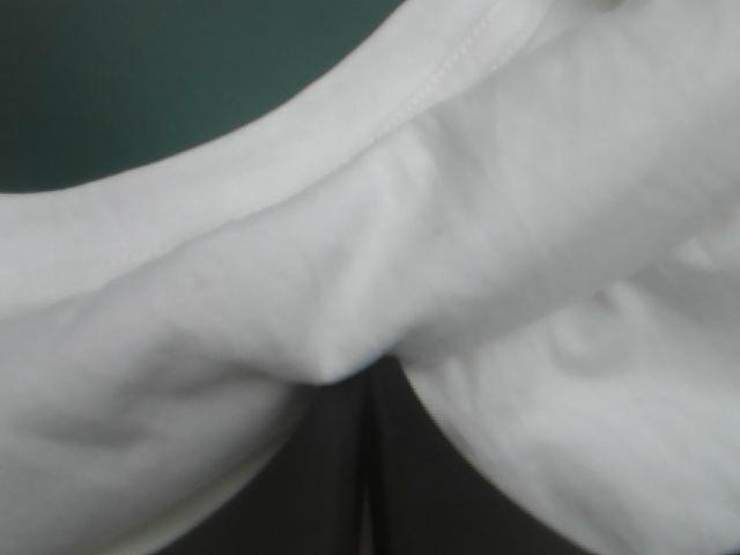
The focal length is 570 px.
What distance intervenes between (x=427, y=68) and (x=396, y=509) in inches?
3.72

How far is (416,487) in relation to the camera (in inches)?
2.84

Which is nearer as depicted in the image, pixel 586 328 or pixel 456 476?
pixel 456 476

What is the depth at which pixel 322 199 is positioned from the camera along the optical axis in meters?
0.117

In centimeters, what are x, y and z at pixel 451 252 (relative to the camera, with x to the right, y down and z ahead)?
(1.7, 0.1, 11.1)

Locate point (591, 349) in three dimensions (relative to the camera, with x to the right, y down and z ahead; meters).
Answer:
(0.045, 0.020, 0.116)

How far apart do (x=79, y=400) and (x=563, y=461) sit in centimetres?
9.0

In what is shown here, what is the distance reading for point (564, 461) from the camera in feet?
0.353

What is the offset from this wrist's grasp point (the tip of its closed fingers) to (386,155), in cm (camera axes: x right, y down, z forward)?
(0.3, -5.1, 0.1)

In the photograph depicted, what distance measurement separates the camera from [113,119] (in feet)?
0.418

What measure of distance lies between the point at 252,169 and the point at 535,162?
6.0cm

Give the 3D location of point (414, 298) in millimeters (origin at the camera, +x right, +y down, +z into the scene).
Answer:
(9, 10, 110)

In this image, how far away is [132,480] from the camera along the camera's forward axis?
110mm

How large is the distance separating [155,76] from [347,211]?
55mm

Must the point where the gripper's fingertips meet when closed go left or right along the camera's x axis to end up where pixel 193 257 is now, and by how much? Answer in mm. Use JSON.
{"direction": "left", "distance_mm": 35}

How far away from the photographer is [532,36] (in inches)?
5.11

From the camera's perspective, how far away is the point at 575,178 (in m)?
0.113

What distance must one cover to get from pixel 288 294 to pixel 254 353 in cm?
1.3

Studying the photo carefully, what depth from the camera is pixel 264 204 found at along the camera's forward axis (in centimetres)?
12.2

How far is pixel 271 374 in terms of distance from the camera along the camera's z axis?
4.38 inches

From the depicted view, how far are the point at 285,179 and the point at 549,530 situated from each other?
0.279ft

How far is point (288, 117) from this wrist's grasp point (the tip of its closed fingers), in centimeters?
6.5

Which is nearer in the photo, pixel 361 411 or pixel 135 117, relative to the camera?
pixel 361 411
